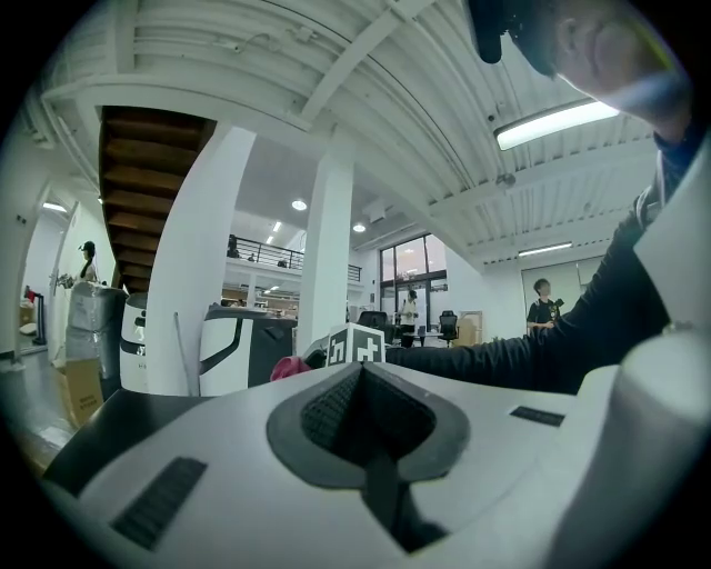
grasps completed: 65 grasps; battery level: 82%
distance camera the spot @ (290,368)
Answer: 0.28 m
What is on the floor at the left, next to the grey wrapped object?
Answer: A brown cardboard box
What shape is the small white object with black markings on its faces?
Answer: A cube
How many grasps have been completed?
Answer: 65 grasps have been completed.
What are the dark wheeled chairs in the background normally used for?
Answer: Sitting on
